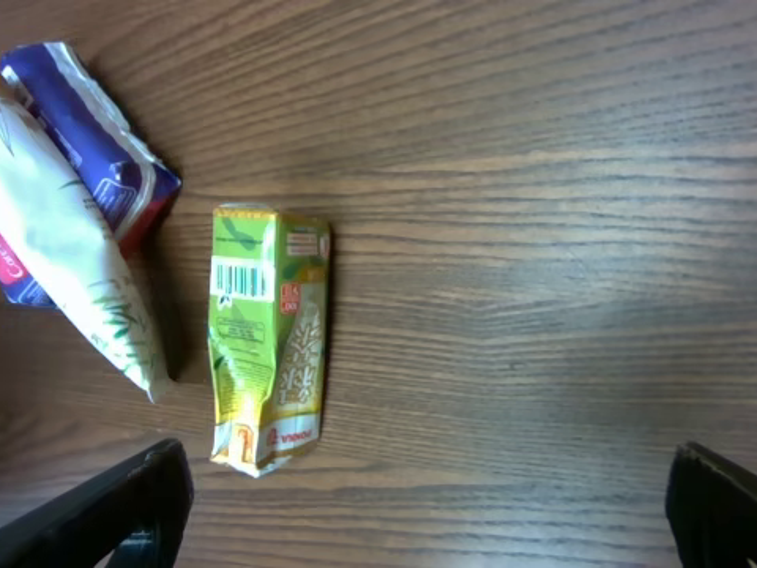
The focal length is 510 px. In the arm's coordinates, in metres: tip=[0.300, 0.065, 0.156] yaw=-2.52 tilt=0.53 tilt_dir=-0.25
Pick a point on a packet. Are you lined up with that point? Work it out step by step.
Packet: pixel (270, 245)
Going straight down, the gripper lands at: (546, 343)
Gap right in the picture ≈ -0.122 m
Gap up in the picture ≈ 0.047 m
Picture right, in the arm's axes = (cos(yaw), sin(yaw)) = (cos(-2.52), sin(-2.52)) = (-0.813, -0.582)
Picture up, in the arm's axes = (-sin(yaw), cos(yaw)) = (0.582, -0.813)
Move = gap right × picture right + gap up × picture up = -0.122 × (-0.813, -0.582) + 0.047 × (0.582, -0.813) = (0.127, 0.033) m
Target = tip + move = (0.300, 0.065) + (0.127, 0.033) = (0.427, 0.098) m
Length of the move = √(0.127² + 0.033²) = 0.131 m
Lined up (within 0.02 m)? 0.131 ≥ 0.02, so no
